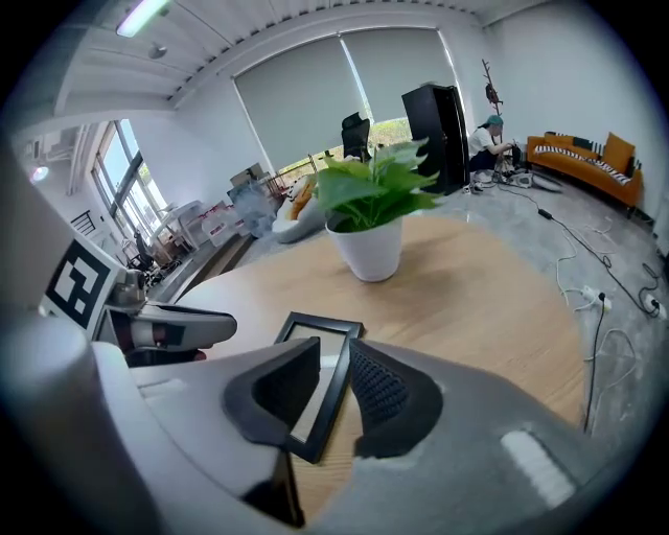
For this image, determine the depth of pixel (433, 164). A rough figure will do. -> 1219 millimeters
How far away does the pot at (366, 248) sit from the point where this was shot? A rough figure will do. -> 190 millimeters
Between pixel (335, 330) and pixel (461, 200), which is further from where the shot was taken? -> pixel (461, 200)
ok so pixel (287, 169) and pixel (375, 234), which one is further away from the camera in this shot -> pixel (287, 169)
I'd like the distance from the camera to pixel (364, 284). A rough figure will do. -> 244 millimeters
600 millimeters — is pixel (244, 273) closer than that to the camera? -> yep
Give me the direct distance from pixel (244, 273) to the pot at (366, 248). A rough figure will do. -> 372 millimeters
